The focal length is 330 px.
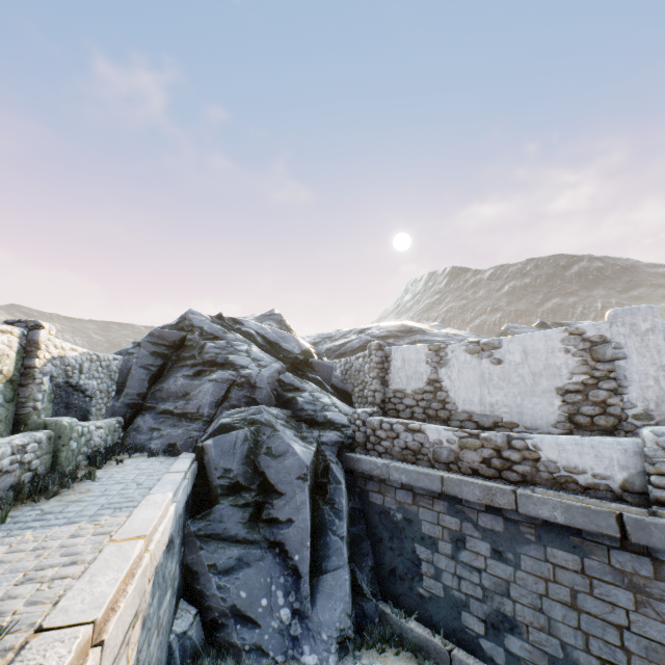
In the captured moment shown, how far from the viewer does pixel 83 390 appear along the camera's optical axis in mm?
8883

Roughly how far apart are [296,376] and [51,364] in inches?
255

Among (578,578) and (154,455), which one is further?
(154,455)

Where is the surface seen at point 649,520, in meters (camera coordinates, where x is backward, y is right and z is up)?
(-4.59, 4.38, -2.59)

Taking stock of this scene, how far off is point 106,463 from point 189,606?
3.71m

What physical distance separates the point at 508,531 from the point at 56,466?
863 cm

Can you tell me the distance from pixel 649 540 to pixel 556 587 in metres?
1.63

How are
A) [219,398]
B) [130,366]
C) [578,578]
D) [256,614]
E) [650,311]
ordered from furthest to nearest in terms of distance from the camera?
[130,366], [219,398], [256,614], [650,311], [578,578]

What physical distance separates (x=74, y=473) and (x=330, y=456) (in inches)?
220

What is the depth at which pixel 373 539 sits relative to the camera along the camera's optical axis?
8.05 m

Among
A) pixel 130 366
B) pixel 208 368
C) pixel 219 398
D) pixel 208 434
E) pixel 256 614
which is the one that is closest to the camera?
pixel 256 614

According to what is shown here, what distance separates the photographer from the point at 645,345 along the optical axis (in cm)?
578

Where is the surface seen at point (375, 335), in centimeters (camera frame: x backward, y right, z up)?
(-2133, 277, -17)

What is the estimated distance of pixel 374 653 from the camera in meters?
6.47

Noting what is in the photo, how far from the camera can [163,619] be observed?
199 inches

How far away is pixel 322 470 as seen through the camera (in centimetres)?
866

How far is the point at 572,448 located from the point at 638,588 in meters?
1.91

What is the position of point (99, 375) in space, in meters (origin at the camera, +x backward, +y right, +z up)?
(-10.73, -7.53, -1.39)

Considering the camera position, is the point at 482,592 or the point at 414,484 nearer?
the point at 482,592

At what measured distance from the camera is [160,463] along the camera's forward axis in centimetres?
798

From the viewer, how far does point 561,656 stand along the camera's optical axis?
5.06 m

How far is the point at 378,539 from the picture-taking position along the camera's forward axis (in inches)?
313
